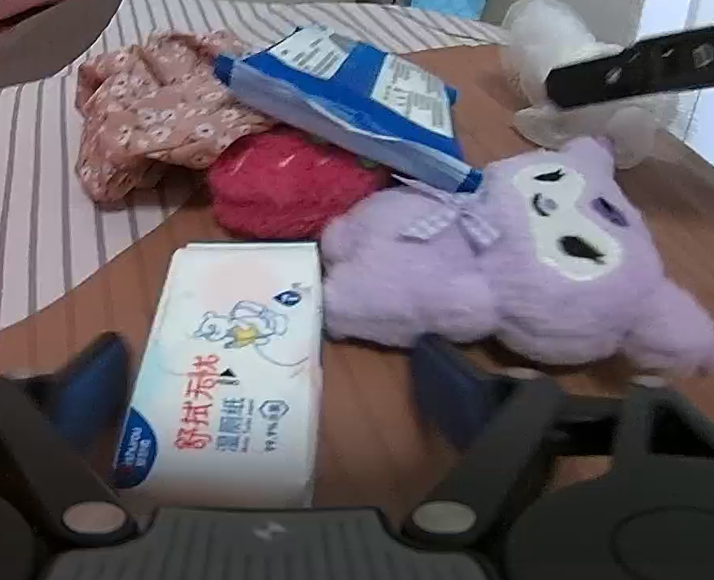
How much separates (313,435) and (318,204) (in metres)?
0.08

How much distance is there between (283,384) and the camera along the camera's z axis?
13.6 centimetres

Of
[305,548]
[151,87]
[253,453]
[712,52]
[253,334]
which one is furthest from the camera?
[151,87]

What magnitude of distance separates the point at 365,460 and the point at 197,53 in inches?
6.56

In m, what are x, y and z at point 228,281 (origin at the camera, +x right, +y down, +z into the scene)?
(-0.034, -0.002, 0.158)

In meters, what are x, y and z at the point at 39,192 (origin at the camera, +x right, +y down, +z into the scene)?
(-0.125, -0.037, 0.210)

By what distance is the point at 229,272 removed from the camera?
0.16 m

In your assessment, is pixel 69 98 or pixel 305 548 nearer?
pixel 305 548

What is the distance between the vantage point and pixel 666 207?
0.770ft

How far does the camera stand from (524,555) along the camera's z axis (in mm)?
59

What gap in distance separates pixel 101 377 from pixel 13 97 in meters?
0.22

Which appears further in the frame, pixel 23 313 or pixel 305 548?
pixel 23 313

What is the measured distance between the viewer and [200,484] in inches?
4.55

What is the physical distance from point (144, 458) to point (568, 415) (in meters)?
0.08

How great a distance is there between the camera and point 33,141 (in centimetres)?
23.6

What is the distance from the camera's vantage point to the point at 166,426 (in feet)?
0.41

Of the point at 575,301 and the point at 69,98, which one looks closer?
the point at 575,301

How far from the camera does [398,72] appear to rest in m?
0.24

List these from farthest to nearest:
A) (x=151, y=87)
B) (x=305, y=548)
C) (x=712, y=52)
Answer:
(x=151, y=87)
(x=712, y=52)
(x=305, y=548)

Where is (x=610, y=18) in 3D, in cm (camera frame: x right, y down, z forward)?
(29.1, -28.3, 56.7)

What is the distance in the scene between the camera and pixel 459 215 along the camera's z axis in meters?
0.17

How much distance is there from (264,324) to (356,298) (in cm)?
2.5

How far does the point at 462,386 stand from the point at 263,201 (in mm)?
96
